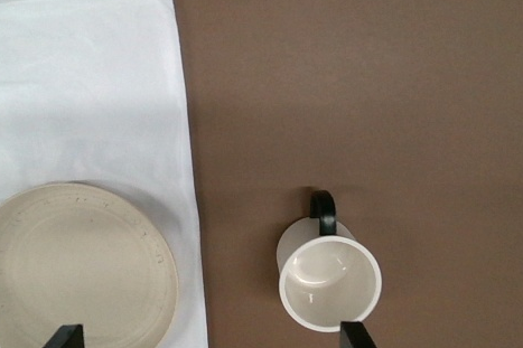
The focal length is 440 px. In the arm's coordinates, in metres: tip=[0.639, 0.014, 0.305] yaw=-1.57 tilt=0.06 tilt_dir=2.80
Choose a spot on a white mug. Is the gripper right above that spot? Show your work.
White mug: at (329, 282)
Going straight down, the gripper lands at: (234, 177)
Error right in the picture ≈ 0.106 m
Error up in the picture ≈ -0.121 m
Picture right, in the arm's axes = (cos(yaw), sin(yaw)) = (cos(-1.57), sin(-1.57)) = (0.001, -1.000)
Picture up, in the arm's axes = (-sin(yaw), cos(yaw)) = (1.000, 0.001)
Move = error right × picture right + error up × picture up = 0.106 × (0.001, -1.000) + (-0.121) × (1.000, 0.001) = (-0.121, -0.106) m
Target = tip + move = (0.639, 0.014) + (-0.121, -0.106) = (0.518, -0.092) m
Distance to move = √((-0.121)² + (-0.106)²) = 0.161 m
Lined up (within 0.02 m)? 0.161 ≥ 0.02, so no
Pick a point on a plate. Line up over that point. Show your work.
Plate: at (65, 254)
Going straight down, the gripper lands at: (234, 177)
Error right in the picture ≈ -0.185 m
Error up in the picture ≈ -0.081 m
Picture right, in the arm's axes = (cos(yaw), sin(yaw)) = (cos(-1.57), sin(-1.57)) = (0.001, -1.000)
Picture up, in the arm's axes = (-sin(yaw), cos(yaw)) = (1.000, 0.001)
Move = error right × picture right + error up × picture up = -0.185 × (0.001, -1.000) + (-0.081) × (1.000, 0.001) = (-0.081, 0.185) m
Target = tip + move = (0.639, 0.014) + (-0.081, 0.185) = (0.558, 0.199) m
Distance to move = √((-0.081)² + 0.185²) = 0.202 m
Lined up already (within 0.02 m)? 0.202 ≥ 0.02, so no
